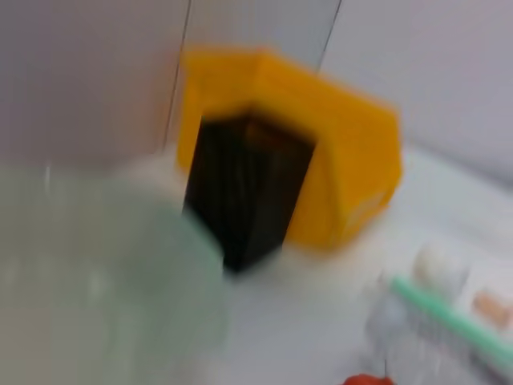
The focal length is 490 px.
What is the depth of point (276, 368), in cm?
33.4
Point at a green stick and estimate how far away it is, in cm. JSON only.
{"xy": [457, 322], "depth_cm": 41.7}
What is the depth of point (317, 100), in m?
0.554
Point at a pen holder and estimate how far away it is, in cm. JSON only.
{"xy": [244, 193], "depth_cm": 38.0}
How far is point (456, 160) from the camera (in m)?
0.812
